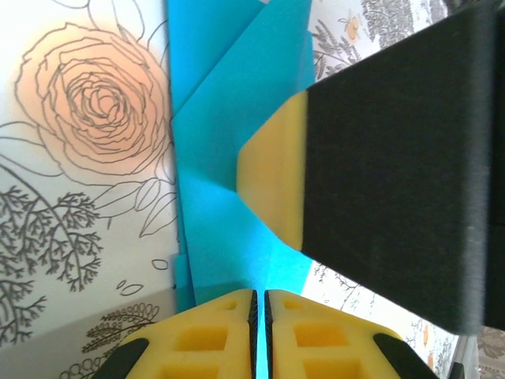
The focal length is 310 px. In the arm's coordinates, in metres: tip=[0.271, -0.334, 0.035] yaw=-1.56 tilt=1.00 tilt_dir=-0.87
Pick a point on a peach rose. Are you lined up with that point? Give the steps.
Peach rose: at (91, 88)
Spot straight below the gripper: (224, 295)
Error right in the picture: about -0.045 m
Error up in the picture: about 0.058 m
Picture right, in the arm's axes = (cos(yaw), sin(yaw)) = (cos(-1.56), sin(-1.56)) = (0.011, -1.000)
Picture up, in the arm's axes = (-sin(yaw), cos(yaw)) = (1.000, 0.011)
Move = error right * picture right + error up * picture up = -0.045 * (0.011, -1.000) + 0.058 * (1.000, 0.011) = (0.058, 0.046) m
New position = tip + move = (0.271, -0.334) + (0.058, 0.046) = (0.329, -0.288) m
Length of the move = sqrt(0.058^2 + 0.046^2) = 0.074 m
Lined up (within 0.02 m)? 0.074 >= 0.02, so no
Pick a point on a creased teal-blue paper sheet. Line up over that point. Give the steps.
Creased teal-blue paper sheet: at (233, 252)
Spot straight below the gripper: (224, 295)
Error right in the picture: about 0.004 m
Error up in the picture: about 0.014 m
Picture right, in the arm's axes = (cos(yaw), sin(yaw)) = (cos(-1.56), sin(-1.56)) = (0.011, -1.000)
Picture up, in the arm's axes = (-sin(yaw), cos(yaw)) = (1.000, 0.011)
Move = error right * picture right + error up * picture up = 0.004 * (0.011, -1.000) + 0.014 * (1.000, 0.011) = (0.014, -0.004) m
New position = tip + move = (0.271, -0.334) + (0.014, -0.004) = (0.285, -0.338) m
Length of the move = sqrt(0.014^2 + (-0.004)^2) = 0.015 m
Lined up before moving (within 0.02 m)? 0.015 < 0.02, so yes
